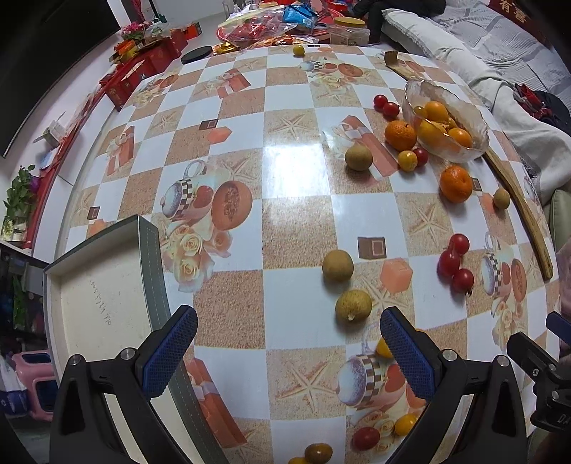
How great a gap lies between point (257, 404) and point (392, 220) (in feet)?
0.654

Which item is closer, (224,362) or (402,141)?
(224,362)

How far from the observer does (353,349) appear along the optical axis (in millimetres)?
154

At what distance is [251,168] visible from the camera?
21.3 cm

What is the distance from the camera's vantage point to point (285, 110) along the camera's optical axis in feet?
0.785

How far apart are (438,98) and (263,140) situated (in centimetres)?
25.4

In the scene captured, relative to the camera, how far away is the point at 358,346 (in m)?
0.155

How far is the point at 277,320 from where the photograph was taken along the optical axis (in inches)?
6.56

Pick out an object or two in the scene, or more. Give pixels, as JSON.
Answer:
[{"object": "tray", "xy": [100, 296]}]

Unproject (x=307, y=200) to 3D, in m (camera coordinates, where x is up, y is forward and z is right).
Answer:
(0.039, 0.197, 0.018)

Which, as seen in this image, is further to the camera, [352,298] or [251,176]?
[251,176]

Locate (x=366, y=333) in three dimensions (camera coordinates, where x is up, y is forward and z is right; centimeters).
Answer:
(-7.2, 15.7, 6.3)

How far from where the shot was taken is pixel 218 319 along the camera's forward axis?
17.0 cm

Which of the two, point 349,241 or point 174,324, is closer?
point 174,324

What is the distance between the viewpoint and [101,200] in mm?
222

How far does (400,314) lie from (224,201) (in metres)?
0.177

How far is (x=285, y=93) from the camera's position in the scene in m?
0.252

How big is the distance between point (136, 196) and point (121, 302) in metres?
0.126
